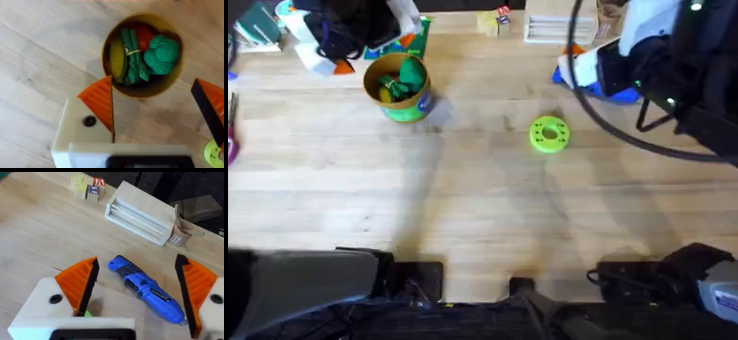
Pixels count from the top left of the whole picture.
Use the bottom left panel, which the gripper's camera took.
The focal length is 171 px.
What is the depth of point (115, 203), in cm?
47.2
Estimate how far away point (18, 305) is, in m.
0.334
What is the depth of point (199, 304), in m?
0.114
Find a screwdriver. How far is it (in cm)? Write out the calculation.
Position in the image: (147, 288)
Edge pixels: (114, 258), (183, 324)
Span in the image = √((183 − 114)² + (324 − 258)²) = 95 px
Actual span ≈ 22.4 cm
Distance = focal length × actual span ÷ span in the image = 171 × 22.4 ÷ 95 = 40.3 cm
